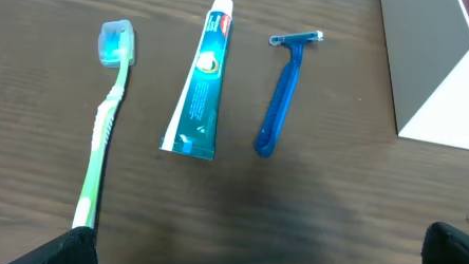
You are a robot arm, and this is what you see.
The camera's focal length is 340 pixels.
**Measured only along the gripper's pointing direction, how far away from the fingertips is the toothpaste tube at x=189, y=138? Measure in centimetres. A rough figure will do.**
12 cm along the approach axis.

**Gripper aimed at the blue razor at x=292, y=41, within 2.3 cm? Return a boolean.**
false

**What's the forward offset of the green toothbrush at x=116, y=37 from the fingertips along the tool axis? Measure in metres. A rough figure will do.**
About 0.19 m along the axis.

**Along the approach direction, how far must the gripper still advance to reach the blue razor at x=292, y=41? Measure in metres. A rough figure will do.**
The blue razor at x=292, y=41 is 0.22 m ahead.

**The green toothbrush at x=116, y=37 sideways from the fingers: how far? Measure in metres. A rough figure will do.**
Best guess: 0.10 m to the left.

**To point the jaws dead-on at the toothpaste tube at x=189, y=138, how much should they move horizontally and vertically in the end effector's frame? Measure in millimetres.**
Move 40 mm to the left and 34 mm down.

